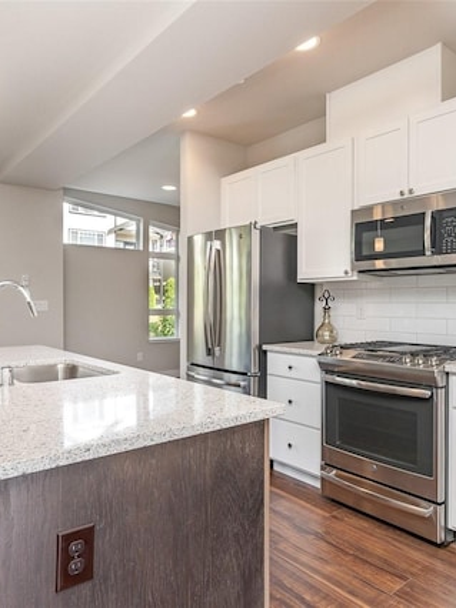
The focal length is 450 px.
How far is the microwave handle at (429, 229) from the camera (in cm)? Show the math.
Opposite edges: (428, 210), (430, 255)
Physical size ~ 25.0 cm
Size in the image = sqrt((430 - 428)**2 + (255 - 210)**2) = 45 px
Depth = focal length * physical size / size in the image = 450 * 25.0 / 45 = 250.0 cm
